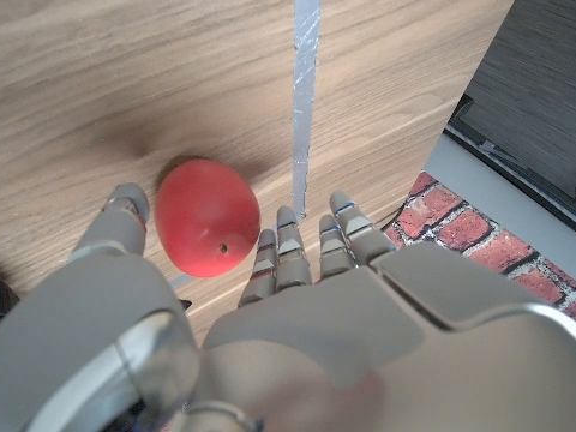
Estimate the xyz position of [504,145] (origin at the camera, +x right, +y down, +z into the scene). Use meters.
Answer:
(1.052, -0.316, 1.493)

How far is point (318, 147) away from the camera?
265mm

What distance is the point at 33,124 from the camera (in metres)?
0.123

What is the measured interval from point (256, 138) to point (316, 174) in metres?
0.099

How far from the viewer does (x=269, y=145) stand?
0.228 meters

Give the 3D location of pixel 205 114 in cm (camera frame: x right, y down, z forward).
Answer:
(-5.6, -6.3, 17.6)

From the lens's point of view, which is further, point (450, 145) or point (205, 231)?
point (450, 145)

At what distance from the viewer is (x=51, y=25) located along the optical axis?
0.347 ft

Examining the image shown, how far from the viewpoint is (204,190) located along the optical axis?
0.494 feet

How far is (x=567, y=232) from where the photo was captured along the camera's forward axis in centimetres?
142.6

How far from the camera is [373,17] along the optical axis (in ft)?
0.659

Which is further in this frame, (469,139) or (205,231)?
(469,139)

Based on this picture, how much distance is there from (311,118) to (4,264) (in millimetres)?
255

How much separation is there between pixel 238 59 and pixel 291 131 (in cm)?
7.8

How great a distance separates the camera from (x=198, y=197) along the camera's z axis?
0.149m

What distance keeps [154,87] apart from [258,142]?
9.0 centimetres

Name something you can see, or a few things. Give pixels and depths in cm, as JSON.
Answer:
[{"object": "tape strip", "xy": [303, 83], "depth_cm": 20.4}, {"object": "ball", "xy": [208, 216], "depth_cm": 15.0}]

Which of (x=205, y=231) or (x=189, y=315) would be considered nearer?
(x=205, y=231)
